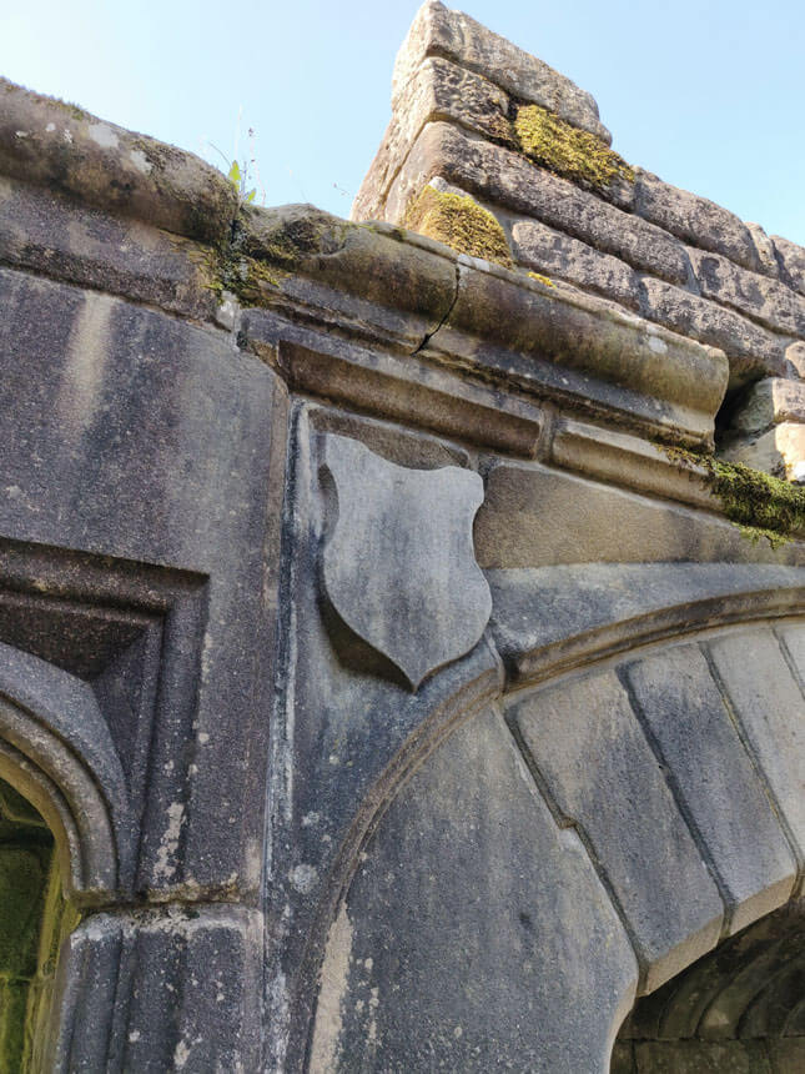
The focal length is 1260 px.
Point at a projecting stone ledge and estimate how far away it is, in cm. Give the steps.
Location: (477, 319)
Edges: (241, 244), (720, 397)
Span in the image = √((720 - 241)² + (397 - 244)²) = 503 px
True span ≈ 78.9 cm
Depth = focal length × true span / span in the image = 1260 × 78.9 / 503 = 197.6 cm
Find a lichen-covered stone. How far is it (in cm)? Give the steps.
Location: (536, 197)
Edges: (413, 150), (688, 262)
Span in the image = √((688 - 413)² + (262 - 150)²) = 297 px
True span ≈ 59.2 cm
Depth = focal length × true span / span in the image = 1260 × 59.2 / 297 = 251.2 cm
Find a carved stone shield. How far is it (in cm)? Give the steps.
Location: (406, 558)
Edges: (361, 443), (438, 666)
Span in the image = √((438 - 361)² + (666 - 443)²) = 236 px
True span ≈ 33.5 cm
Depth = focal length × true span / span in the image = 1260 × 33.5 / 236 = 178.9 cm
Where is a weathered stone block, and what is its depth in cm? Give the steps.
Location: (624, 817)
Edges: (557, 687), (694, 957)
Span in the image = √((694 - 557)² + (957 - 687)²) = 303 px
True span ≈ 43.7 cm
Depth = focal length × true span / span in the image = 1260 × 43.7 / 303 = 181.7 cm
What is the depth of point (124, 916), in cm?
146.3
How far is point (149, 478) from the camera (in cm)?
163.5
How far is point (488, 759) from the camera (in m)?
1.759
